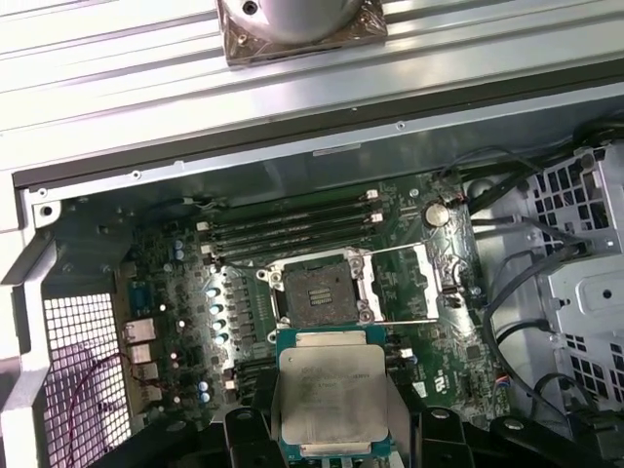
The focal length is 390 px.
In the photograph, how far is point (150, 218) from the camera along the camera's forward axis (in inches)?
12.77

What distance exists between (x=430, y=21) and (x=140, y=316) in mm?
388

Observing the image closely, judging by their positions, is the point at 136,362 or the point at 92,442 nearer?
the point at 92,442

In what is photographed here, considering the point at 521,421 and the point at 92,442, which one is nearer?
the point at 521,421

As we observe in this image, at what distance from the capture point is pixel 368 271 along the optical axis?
1.086 feet

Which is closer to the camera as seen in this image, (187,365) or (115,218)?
(115,218)

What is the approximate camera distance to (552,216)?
326 millimetres

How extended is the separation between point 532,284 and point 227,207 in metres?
0.285

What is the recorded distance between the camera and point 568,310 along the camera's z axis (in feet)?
0.833

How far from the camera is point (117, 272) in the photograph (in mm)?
316

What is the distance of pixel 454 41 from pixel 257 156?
0.942ft

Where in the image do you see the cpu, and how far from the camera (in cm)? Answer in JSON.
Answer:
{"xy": [331, 390], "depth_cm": 15.5}

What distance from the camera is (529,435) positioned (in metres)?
0.101

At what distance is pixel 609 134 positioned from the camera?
26.9 cm

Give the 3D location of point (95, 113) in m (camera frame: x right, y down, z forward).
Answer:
(-0.211, -0.123, 0.377)

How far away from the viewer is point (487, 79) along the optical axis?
0.365m

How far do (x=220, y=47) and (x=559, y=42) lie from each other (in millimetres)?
325

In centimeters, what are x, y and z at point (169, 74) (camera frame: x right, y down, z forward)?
(-13.9, -16.3, 38.1)
